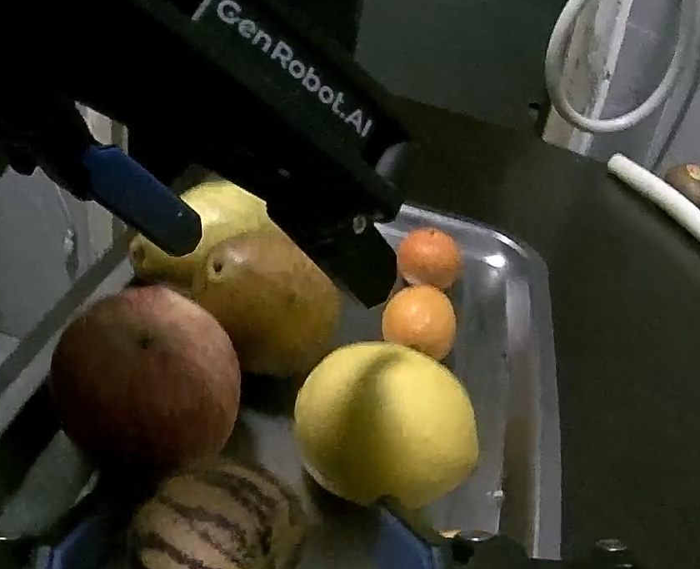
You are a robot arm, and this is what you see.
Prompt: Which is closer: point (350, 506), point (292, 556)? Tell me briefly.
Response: It looks like point (292, 556) is nearer.

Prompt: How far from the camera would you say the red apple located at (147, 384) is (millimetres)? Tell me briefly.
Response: 175 mm, roughly.

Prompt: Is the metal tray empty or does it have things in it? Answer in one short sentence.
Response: The metal tray has several pieces of fruit in it.

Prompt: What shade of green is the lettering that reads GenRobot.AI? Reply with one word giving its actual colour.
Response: White

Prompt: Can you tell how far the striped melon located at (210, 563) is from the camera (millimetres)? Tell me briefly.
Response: Roughly 138 mm.

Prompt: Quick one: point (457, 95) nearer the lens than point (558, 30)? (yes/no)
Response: No

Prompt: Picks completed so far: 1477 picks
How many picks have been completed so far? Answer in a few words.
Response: 1477 picks

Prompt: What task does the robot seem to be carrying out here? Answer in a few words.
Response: Handling fruit on a tray

